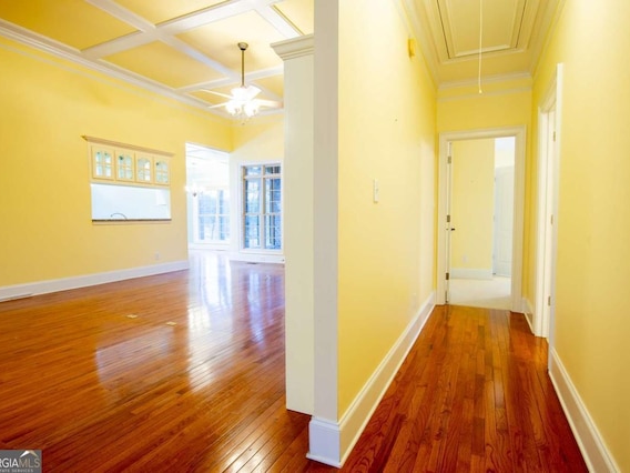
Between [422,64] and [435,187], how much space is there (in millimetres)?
1447

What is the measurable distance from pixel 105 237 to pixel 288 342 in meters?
4.86

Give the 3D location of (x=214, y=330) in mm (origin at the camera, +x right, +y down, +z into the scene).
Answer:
(-947, 889, 3150)

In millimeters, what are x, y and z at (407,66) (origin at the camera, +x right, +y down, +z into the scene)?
(726, -1330, 2539)

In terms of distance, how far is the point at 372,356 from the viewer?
1.87 m

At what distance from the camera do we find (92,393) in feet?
6.72

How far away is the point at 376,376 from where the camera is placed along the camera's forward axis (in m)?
1.91

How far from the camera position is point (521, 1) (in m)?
2.47

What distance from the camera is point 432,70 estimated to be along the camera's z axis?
11.3ft

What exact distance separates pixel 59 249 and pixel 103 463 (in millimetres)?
4398

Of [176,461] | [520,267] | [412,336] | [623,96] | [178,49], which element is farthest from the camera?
[178,49]

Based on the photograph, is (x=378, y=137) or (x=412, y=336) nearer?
(x=378, y=137)

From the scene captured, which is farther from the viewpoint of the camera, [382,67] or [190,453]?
[382,67]

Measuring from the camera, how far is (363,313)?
172 centimetres

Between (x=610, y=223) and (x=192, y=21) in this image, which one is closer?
(x=610, y=223)

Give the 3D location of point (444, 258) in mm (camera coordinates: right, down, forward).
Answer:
(1617, 271, 4038)

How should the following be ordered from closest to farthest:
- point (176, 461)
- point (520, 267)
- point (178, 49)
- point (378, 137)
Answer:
point (176, 461) < point (378, 137) < point (520, 267) < point (178, 49)

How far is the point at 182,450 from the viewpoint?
1.53 meters

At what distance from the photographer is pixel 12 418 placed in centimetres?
181

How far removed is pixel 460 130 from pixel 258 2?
8.69ft

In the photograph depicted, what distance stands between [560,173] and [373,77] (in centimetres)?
147

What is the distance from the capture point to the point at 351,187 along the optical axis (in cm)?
152

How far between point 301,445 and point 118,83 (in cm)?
604
